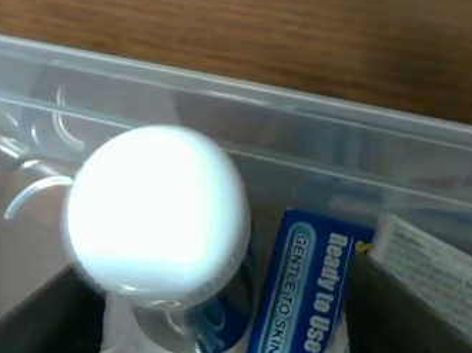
### Before I do anything, I need to know how wide the white cap is. Answer in mm. A rough figure will do.
28 millimeters

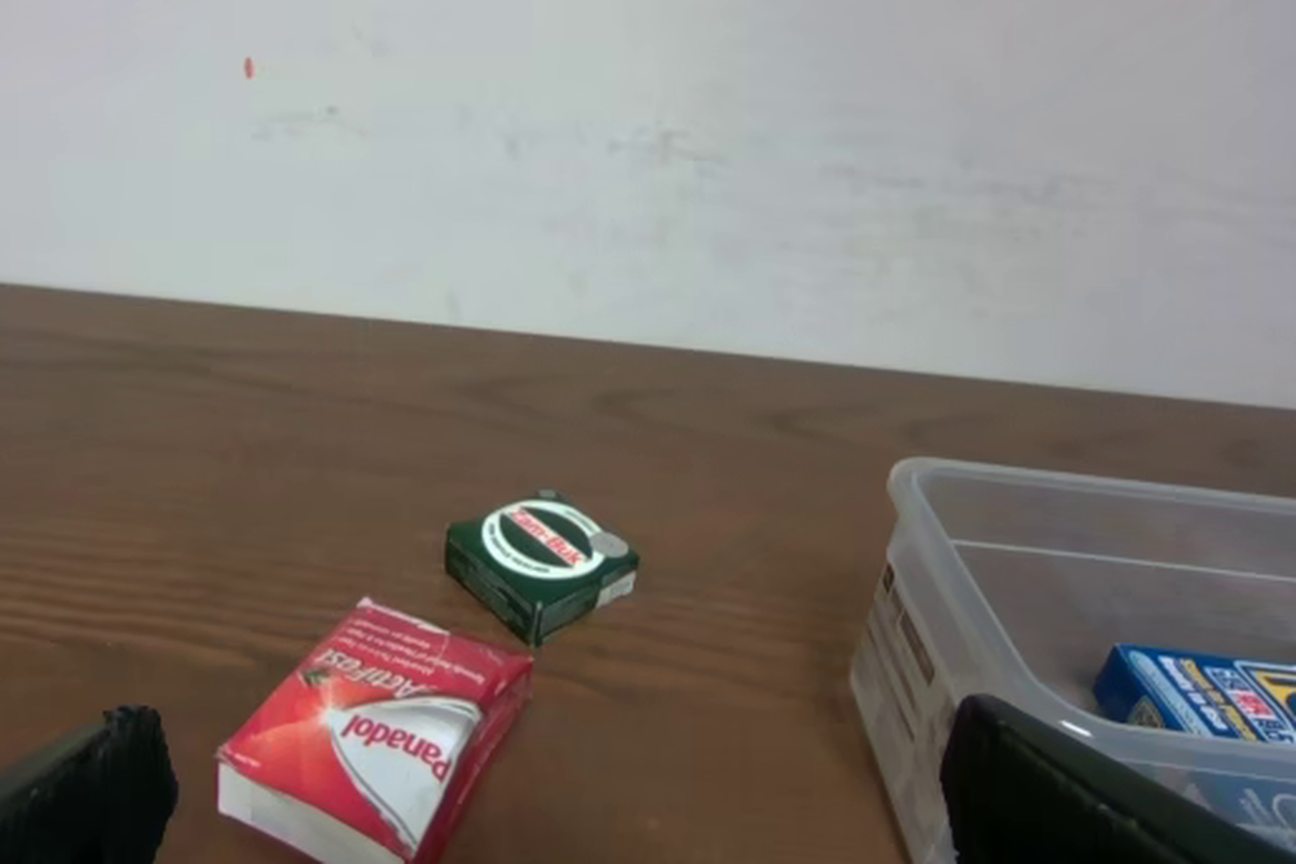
### Before I do anything, I need to know how wide the dark green Zam-Buk ointment box at <541, 563> is. Answer in mm. A rough figure will do.
61 millimeters

